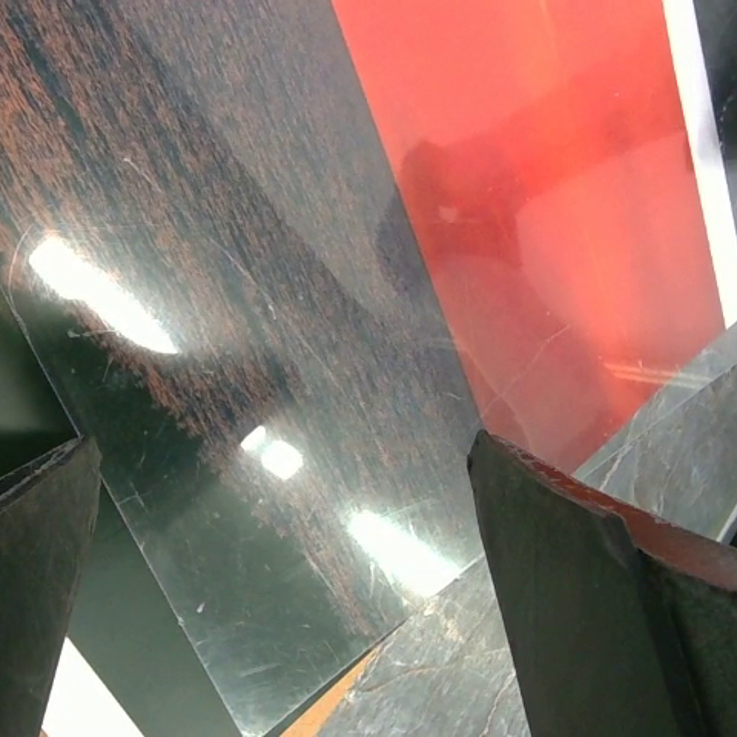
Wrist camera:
(1) In this wrist-cam shot, is the white strip @ (685, 49) right of the fingers? (Y/N)
Solution: Y.
(2) What distance separates the white strip @ (685, 49) from the camera in m? Digits only.
Solution: 0.241
